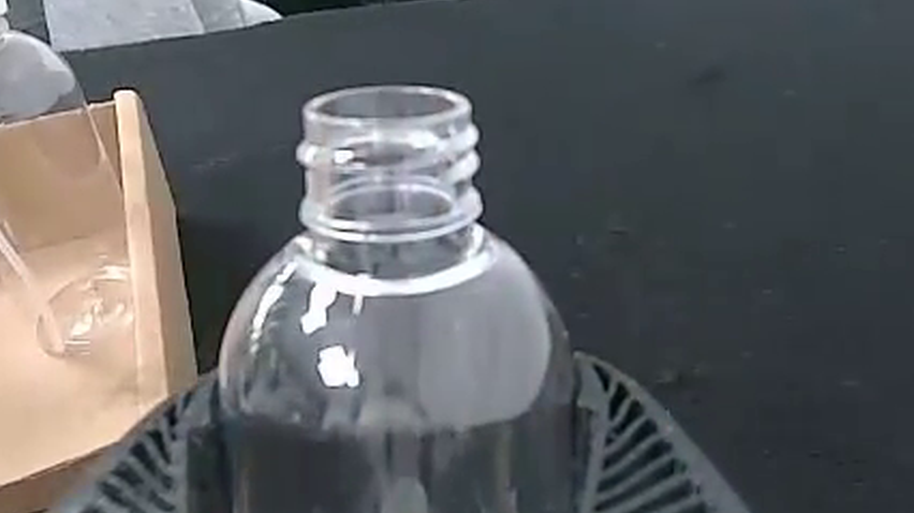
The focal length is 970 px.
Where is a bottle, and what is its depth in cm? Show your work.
Position in the image: (397, 374)
Edges: (222, 418), (571, 418)
Span in the image = 571 − 222 = 349 px
Physical span ≈ 4.1 cm
Depth = focal length × physical span ÷ span in the image = 970 × 4.1 ÷ 349 = 11.4 cm
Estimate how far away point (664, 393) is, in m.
0.25
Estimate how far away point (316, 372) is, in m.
0.11
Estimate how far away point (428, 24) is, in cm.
41.0
